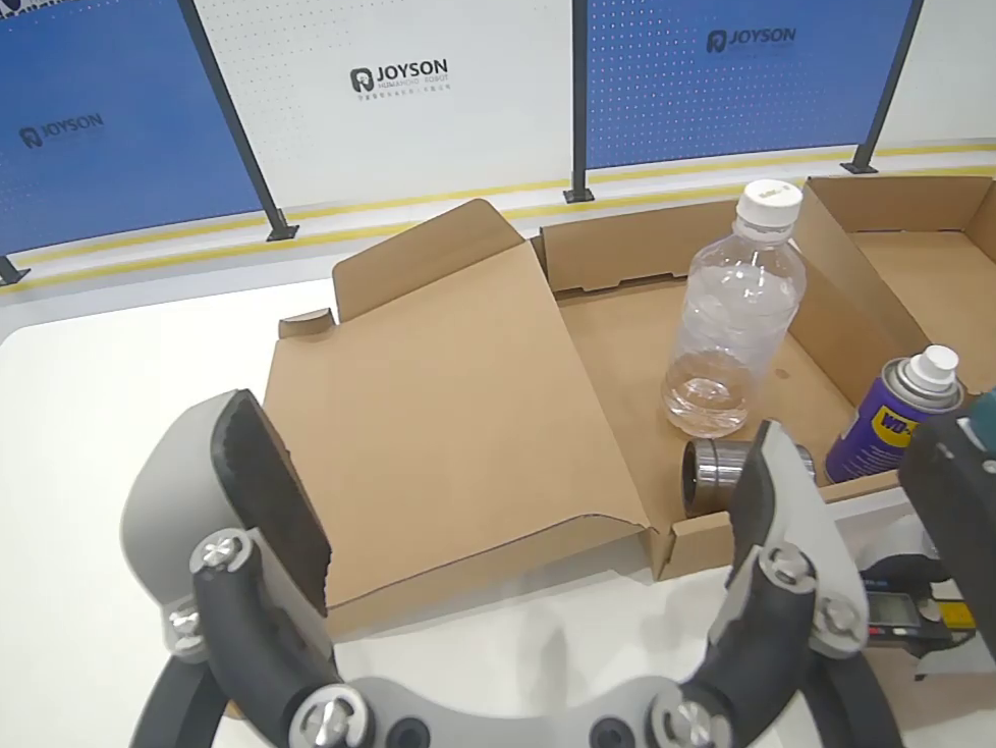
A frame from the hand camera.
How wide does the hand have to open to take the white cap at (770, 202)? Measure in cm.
2.9
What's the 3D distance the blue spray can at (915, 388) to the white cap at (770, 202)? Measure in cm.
13.4
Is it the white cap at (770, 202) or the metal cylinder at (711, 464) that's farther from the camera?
metal cylinder
